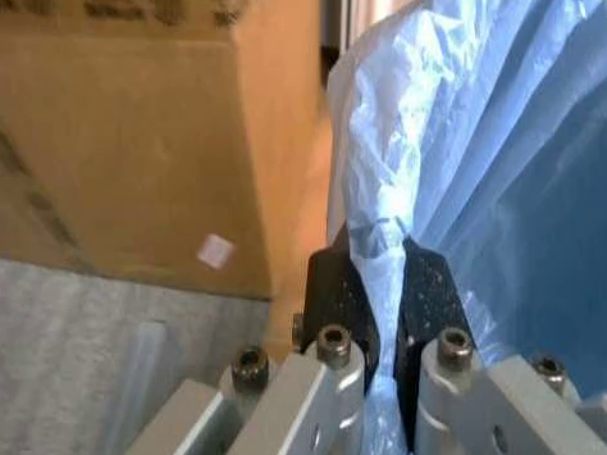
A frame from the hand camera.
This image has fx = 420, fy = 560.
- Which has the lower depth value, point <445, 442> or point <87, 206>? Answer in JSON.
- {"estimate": "point <445, 442>"}
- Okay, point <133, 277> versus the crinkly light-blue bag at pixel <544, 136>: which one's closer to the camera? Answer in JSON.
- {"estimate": "crinkly light-blue bag at pixel <544, 136>"}
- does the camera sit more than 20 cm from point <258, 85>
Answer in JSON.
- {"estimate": true}
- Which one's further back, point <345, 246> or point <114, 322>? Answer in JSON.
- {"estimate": "point <114, 322>"}
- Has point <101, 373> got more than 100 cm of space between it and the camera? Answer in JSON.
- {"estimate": false}
